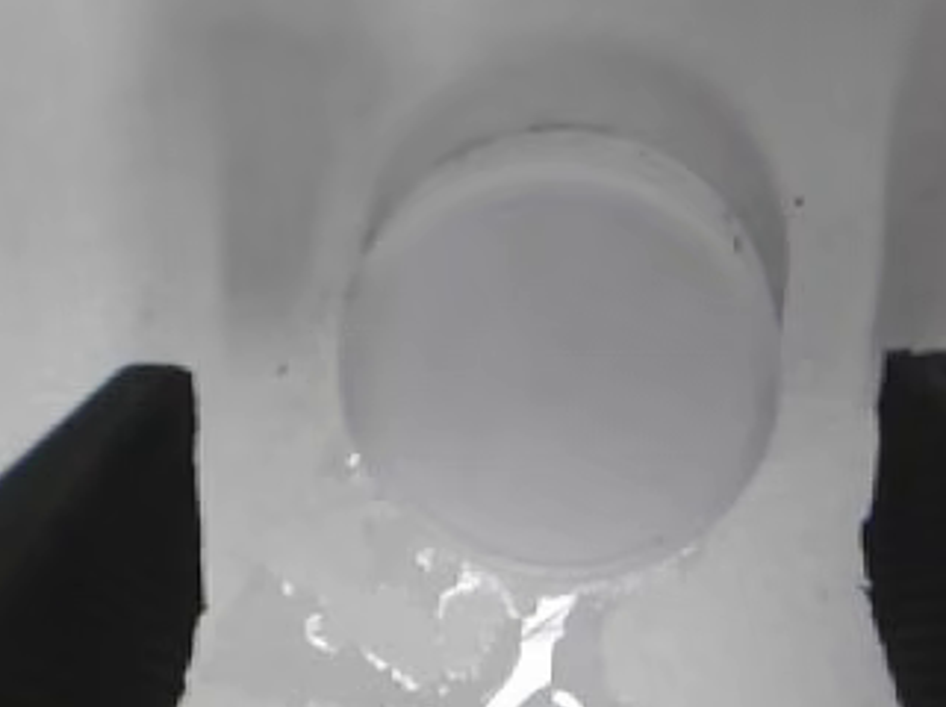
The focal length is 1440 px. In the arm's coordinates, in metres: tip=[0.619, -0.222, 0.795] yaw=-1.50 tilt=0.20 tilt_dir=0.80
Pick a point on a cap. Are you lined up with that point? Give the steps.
Cap: pixel (555, 363)
Where the gripper would land: (549, 420)
Error right in the image ≈ 0.000 m
Error up in the image ≈ 0.006 m
Image right, in the arm's axes = (cos(yaw), sin(yaw)) = (cos(-1.50), sin(-1.50)) = (0.071, -0.997)
Image up, in the arm's axes = (-sin(yaw), cos(yaw)) = (0.997, 0.071)
Move = error right · image right + error up · image up = 0.000 · (0.071, -0.997) + 0.006 · (0.997, 0.071) = (0.006, 0.000) m
Target = tip + move = (0.619, -0.222) + (0.006, 0.000) = (0.625, -0.222) m
Distance to move = √(0.006² + 0.000²) = 0.006 m
Lined up (within 0.02 m)? 0.006 < 0.02, so yes
